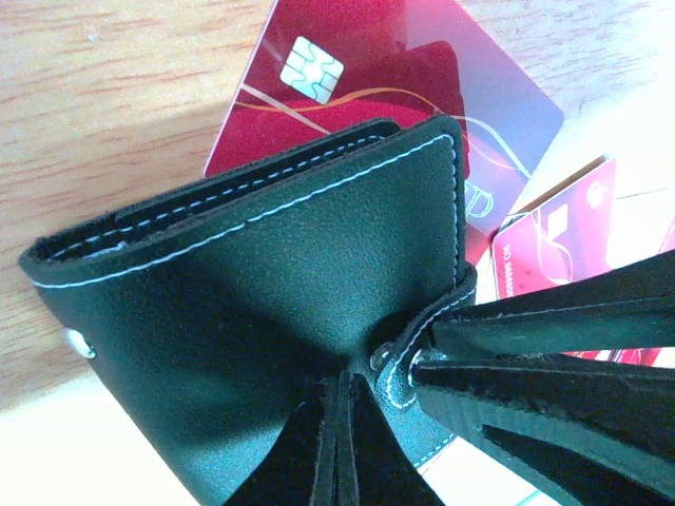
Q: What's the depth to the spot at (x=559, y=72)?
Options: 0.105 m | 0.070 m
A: 0.105 m
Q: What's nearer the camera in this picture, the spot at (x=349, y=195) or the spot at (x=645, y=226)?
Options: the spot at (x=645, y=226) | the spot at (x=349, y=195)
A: the spot at (x=349, y=195)
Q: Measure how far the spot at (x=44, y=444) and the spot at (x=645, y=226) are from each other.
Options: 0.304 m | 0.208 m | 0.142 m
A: 0.208 m
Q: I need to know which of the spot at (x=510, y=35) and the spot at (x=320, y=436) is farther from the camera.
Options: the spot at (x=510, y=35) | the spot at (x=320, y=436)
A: the spot at (x=510, y=35)
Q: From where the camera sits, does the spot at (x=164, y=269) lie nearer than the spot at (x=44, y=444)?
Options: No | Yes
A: Yes
